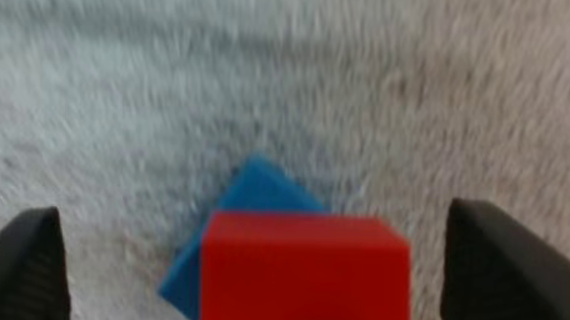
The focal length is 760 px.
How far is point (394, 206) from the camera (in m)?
0.22
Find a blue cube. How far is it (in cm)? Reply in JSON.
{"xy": [246, 191], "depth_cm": 18.3}
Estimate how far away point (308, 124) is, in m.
0.22
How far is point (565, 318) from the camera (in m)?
0.08
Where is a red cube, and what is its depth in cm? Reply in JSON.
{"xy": [305, 299], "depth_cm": 13.1}
